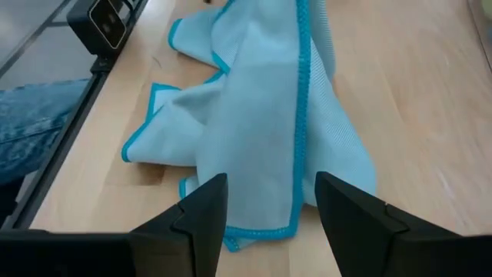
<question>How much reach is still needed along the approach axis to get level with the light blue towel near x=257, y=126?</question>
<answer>3.7 cm</answer>
